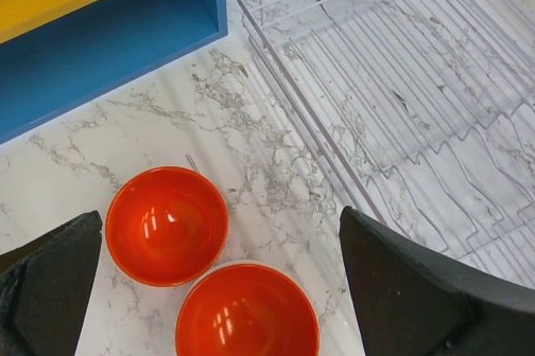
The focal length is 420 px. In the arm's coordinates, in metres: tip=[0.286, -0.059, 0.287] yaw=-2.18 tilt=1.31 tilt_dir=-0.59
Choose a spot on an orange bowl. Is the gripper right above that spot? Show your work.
Orange bowl: pixel (246, 331)
Spot straight below the gripper: (242, 301)
Offset right in the image ≈ 0.003 m
Offset up in the image ≈ -0.024 m
Image right, in the arm's axes = (cos(yaw), sin(yaw)) = (cos(-2.18), sin(-2.18)) = (-0.572, -0.820)
Image up, in the arm's axes = (-sin(yaw), cos(yaw)) = (0.820, -0.572)
Move = offset right * image right + offset up * image up = 0.003 * (-0.572, -0.820) + (-0.024) * (0.820, -0.572) = (-0.021, 0.011) m
Target = tip + move = (0.286, -0.059) + (-0.021, 0.011) = (0.265, -0.048) m
Distance to move = sqrt((-0.021)^2 + 0.011^2) = 0.024 m
Lined up (within 0.02 m)? 0.024 >= 0.02, so no
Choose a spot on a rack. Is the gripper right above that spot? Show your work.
Rack: pixel (410, 57)
Spot straight below the gripper: (242, 301)
Offset right in the image ≈ 0.208 m
Offset up in the image ≈ 0.284 m
Image right, in the arm's axes = (cos(yaw), sin(yaw)) = (cos(-2.18), sin(-2.18)) = (-0.572, -0.820)
Image up, in the arm's axes = (-sin(yaw), cos(yaw)) = (0.820, -0.572)
Move = offset right * image right + offset up * image up = 0.208 * (-0.572, -0.820) + 0.284 * (0.820, -0.572) = (0.114, -0.333) m
Target = tip + move = (0.286, -0.059) + (0.114, -0.333) = (0.400, -0.392) m
Distance to move = sqrt(0.114^2 + (-0.333)^2) = 0.352 m
Lined up (within 0.02 m)? 0.352 >= 0.02, so no
